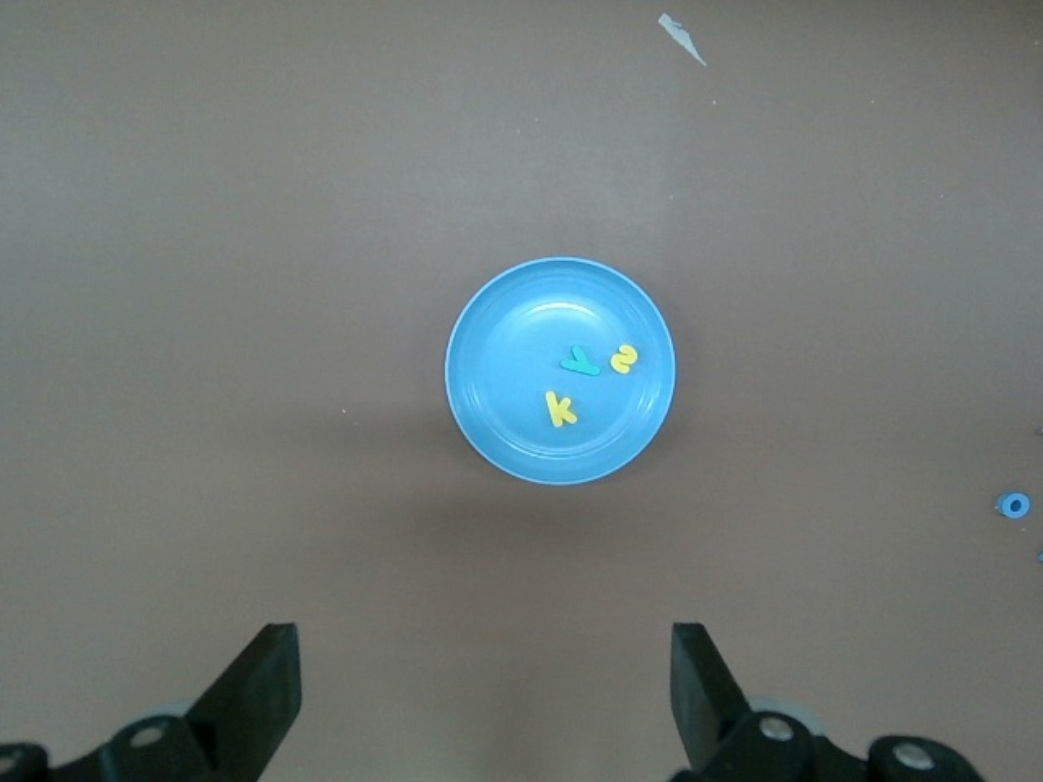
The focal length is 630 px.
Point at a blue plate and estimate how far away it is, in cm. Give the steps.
Location: (559, 354)
Edges: (445, 371), (673, 371)
Span in pixels = 673 − 445 = 228 px
Physical span ≈ 19.6 cm
Distance from the camera = focal length × physical span / span in pixels = 630 × 19.6 / 228 = 54.2 cm
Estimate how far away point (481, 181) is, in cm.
54.0
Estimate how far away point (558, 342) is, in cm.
55.7
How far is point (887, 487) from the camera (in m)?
0.586
